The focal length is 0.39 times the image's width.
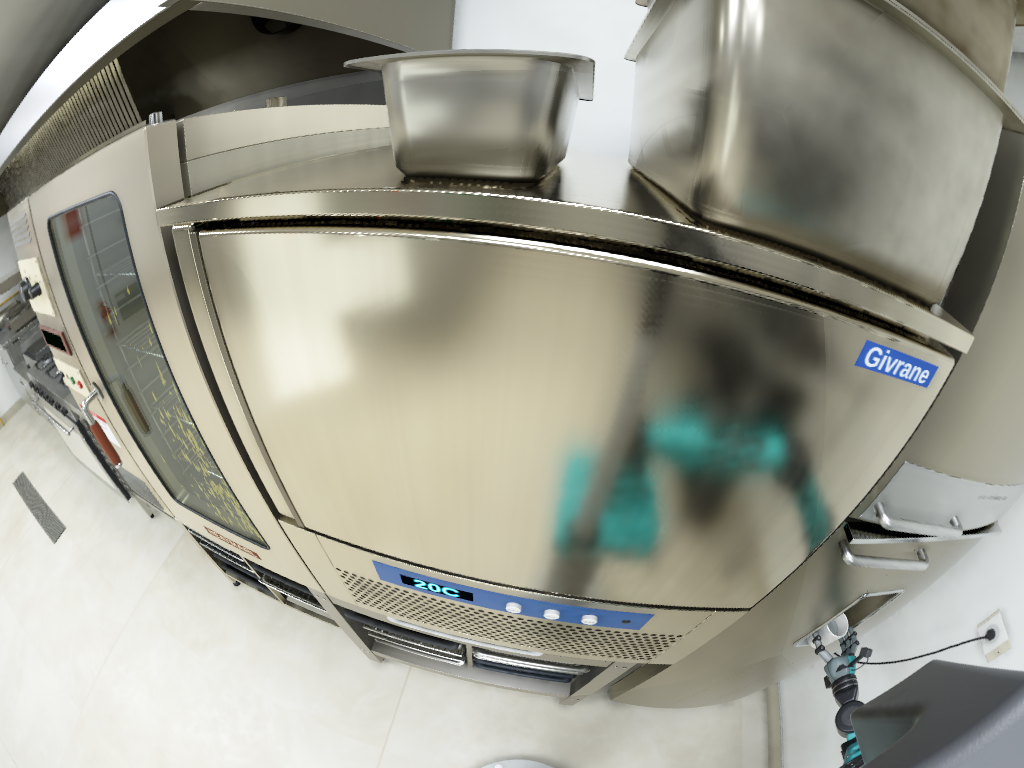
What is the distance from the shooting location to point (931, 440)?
0.296 meters

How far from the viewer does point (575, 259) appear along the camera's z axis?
242mm

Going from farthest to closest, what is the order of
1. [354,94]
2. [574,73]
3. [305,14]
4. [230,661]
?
[230,661], [354,94], [305,14], [574,73]

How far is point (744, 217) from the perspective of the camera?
8.39 inches

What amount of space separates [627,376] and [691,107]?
210 millimetres

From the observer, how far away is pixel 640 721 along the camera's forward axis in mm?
1128

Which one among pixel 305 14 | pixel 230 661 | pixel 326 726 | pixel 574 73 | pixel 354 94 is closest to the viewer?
pixel 574 73

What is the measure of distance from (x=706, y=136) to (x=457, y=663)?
4.696 feet

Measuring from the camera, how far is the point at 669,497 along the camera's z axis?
0.352 meters

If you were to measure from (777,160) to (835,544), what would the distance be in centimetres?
56.1

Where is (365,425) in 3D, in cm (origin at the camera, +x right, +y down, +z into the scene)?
(-14.3, 4.0, 37.1)

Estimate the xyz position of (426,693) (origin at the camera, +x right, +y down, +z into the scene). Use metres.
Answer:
(-0.332, 1.201, 1.203)

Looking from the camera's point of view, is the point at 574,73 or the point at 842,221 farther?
the point at 574,73

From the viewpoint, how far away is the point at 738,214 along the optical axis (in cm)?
21.3

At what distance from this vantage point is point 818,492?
31.7cm

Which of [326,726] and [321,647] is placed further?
[321,647]

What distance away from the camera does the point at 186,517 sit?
2.576ft

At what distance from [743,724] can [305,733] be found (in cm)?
177.5

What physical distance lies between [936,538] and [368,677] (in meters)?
1.793

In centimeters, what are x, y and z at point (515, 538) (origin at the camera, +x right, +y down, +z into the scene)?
(0.4, 17.7, 43.6)

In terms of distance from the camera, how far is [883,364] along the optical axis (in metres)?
0.226

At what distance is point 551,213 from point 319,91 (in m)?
1.212

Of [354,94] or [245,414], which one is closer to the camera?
[245,414]
